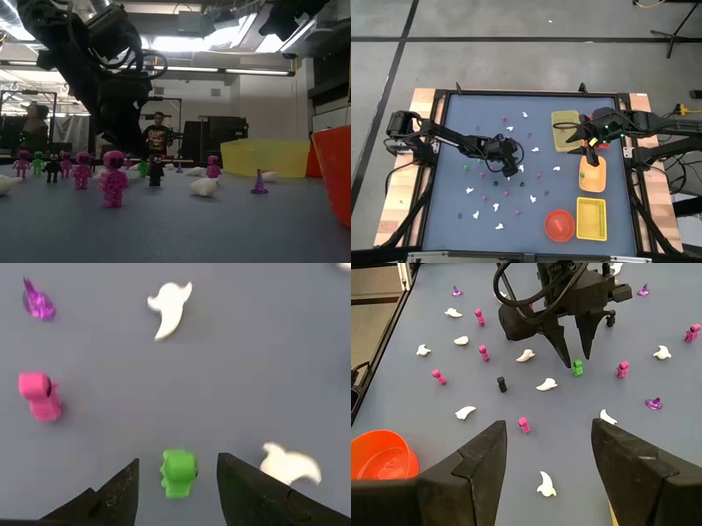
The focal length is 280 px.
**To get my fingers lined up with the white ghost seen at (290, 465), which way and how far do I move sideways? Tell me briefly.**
Something like 2.3 inches to the right.

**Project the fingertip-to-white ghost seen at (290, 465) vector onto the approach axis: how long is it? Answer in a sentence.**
The white ghost seen at (290, 465) is 0.7 inches ahead.

